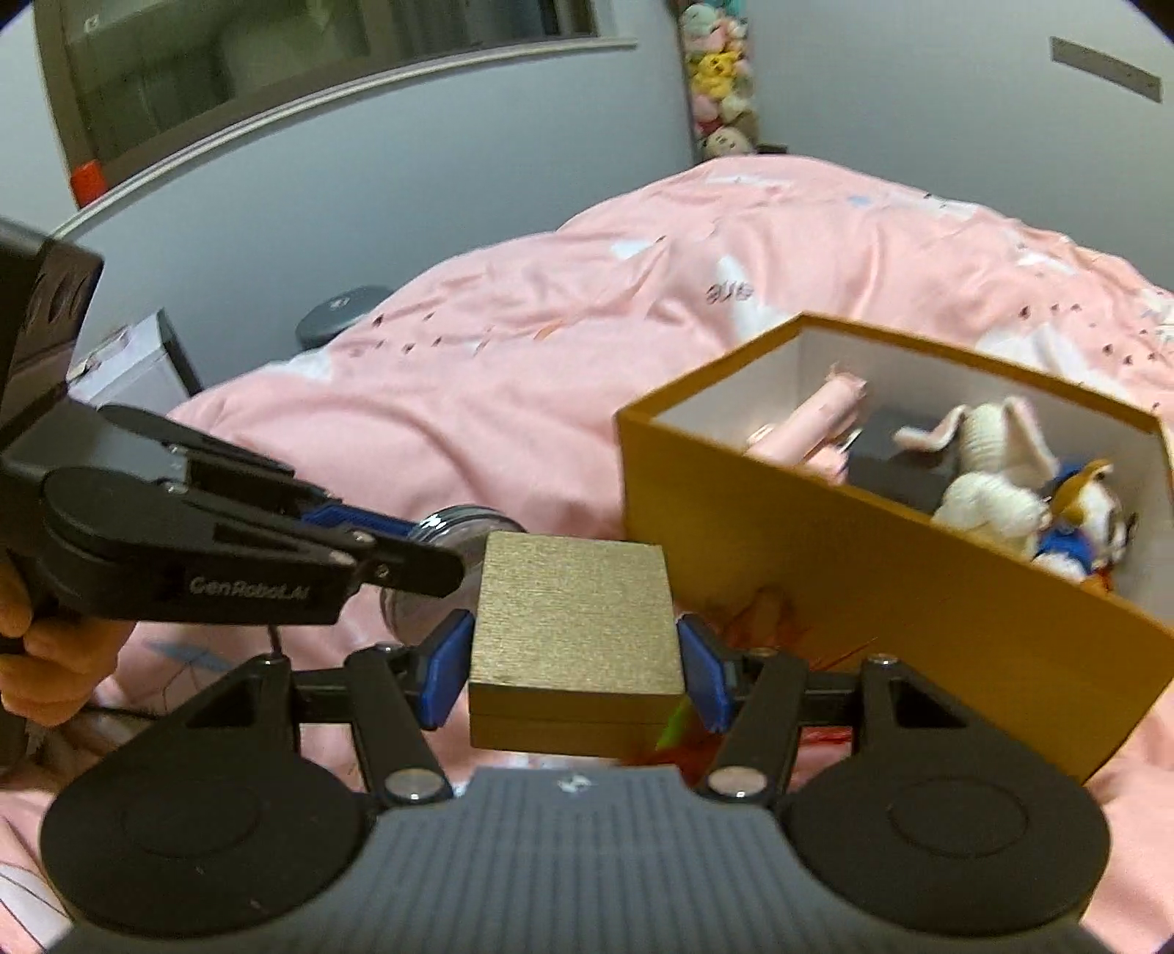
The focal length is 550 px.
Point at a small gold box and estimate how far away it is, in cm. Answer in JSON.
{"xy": [574, 616], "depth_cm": 12.4}
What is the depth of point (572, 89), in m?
1.43
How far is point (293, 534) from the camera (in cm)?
12.6
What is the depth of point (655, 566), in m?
0.14
